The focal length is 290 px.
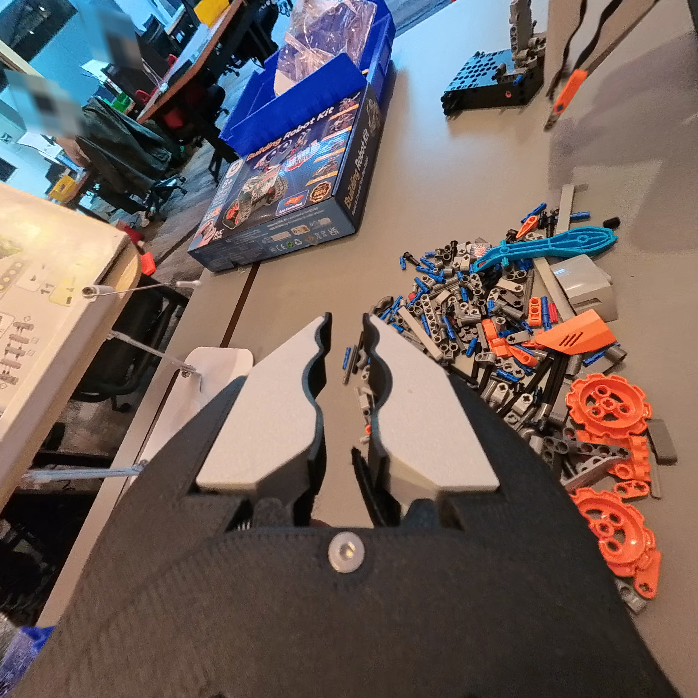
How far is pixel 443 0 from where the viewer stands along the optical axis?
1946 millimetres

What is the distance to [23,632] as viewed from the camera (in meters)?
0.23

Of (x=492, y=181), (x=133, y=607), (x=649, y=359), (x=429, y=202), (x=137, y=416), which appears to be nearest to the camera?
(x=133, y=607)

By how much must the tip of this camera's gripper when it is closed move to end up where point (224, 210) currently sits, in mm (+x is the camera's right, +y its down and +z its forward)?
(-211, -220, 345)

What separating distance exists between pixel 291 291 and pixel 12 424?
0.954 feet

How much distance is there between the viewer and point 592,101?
0.937 ft

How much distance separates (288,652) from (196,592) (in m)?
0.02

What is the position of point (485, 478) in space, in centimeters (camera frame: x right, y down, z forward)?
(3.0, 2.9, 6.4)

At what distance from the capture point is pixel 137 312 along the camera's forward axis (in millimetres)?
1196

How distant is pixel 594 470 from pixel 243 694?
20.4cm

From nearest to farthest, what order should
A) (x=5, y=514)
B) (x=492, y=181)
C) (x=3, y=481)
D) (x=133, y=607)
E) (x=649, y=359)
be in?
(x=133, y=607)
(x=649, y=359)
(x=3, y=481)
(x=492, y=181)
(x=5, y=514)

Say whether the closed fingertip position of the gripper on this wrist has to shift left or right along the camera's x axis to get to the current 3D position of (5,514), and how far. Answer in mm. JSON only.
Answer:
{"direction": "left", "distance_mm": 1607}

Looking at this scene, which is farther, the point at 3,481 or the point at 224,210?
the point at 224,210

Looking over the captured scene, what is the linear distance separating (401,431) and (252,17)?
3122 millimetres

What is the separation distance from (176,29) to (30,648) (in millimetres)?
5714

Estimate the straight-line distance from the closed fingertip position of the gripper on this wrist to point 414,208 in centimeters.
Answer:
26.5

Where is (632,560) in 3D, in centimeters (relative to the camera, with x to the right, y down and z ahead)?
(14.1, 10.5, 14.6)

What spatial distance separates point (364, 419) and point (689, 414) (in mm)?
209

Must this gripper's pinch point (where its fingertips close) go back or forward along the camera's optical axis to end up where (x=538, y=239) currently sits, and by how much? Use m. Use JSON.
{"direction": "forward", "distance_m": 0.104}

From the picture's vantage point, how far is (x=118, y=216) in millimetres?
4090

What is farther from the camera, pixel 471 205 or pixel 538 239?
pixel 471 205

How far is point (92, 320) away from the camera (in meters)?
0.27

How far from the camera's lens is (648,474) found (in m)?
0.16

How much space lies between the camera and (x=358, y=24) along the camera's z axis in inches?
18.36

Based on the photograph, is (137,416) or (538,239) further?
(137,416)

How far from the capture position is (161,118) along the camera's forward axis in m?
2.41

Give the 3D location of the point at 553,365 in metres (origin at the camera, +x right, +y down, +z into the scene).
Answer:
(0.146, 0.012, 0.208)
